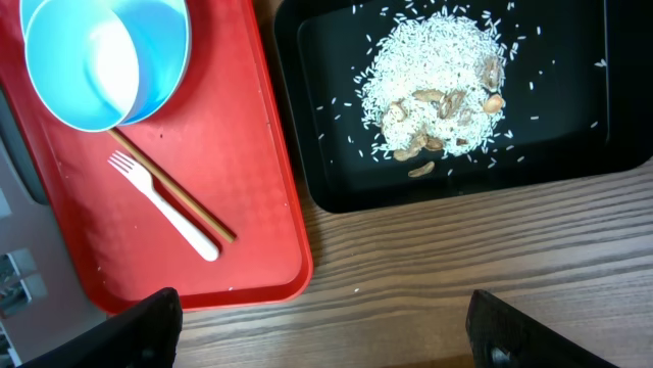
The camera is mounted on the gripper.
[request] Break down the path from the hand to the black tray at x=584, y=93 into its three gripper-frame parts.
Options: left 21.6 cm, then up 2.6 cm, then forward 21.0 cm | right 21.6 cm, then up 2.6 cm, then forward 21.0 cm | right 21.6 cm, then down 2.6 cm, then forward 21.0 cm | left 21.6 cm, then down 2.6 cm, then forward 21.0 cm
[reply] right 21.6 cm, then up 2.6 cm, then forward 21.0 cm
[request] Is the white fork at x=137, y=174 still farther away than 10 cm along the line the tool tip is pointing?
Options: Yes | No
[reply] Yes
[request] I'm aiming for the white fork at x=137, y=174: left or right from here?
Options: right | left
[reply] left
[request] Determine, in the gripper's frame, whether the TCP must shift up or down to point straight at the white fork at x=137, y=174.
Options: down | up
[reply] down
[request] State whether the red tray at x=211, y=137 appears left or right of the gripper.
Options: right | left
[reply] left
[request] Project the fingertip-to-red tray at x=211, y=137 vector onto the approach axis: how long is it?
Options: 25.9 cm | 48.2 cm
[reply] 25.9 cm
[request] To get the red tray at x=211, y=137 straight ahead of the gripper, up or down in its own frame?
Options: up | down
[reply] down
